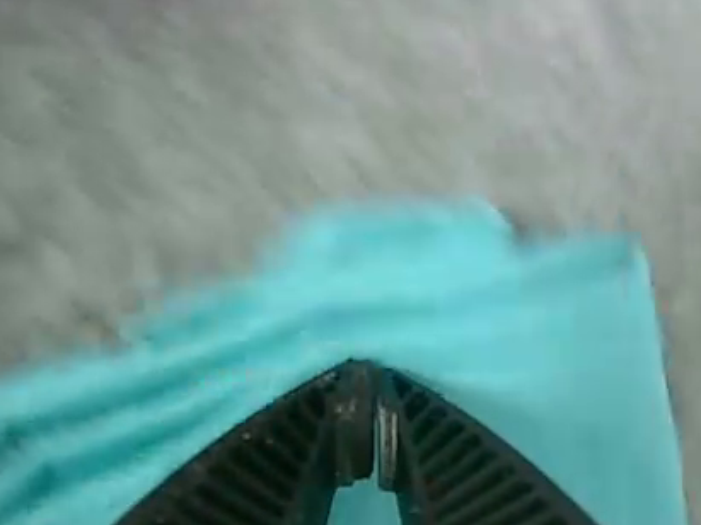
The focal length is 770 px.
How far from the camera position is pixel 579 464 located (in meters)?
0.14

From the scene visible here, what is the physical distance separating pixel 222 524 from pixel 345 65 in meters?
0.08

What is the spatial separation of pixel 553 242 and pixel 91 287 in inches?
3.33

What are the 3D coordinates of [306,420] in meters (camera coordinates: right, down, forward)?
(-0.007, 0.024, 0.117)

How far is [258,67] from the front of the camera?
13.9cm

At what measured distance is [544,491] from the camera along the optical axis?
97 millimetres

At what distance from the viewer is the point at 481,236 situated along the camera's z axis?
13.9 centimetres

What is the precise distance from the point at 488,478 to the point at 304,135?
7.0 centimetres

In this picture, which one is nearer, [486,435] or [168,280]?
[486,435]

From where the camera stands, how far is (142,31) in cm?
13.6

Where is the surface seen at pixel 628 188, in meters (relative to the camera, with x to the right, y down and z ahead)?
(0.055, -0.015, 0.149)

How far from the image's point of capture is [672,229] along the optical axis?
0.15 m

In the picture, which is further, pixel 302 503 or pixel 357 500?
pixel 357 500

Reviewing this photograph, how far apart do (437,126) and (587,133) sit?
0.03 meters

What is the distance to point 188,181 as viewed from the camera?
13.9cm

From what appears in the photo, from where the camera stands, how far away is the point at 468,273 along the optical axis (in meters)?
0.14

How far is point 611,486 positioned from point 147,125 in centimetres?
10.7

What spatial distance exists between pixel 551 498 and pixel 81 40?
0.346 feet

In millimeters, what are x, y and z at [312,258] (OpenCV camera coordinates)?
(-7, -1, 141)

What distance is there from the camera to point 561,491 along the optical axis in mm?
96

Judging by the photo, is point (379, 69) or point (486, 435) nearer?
point (486, 435)
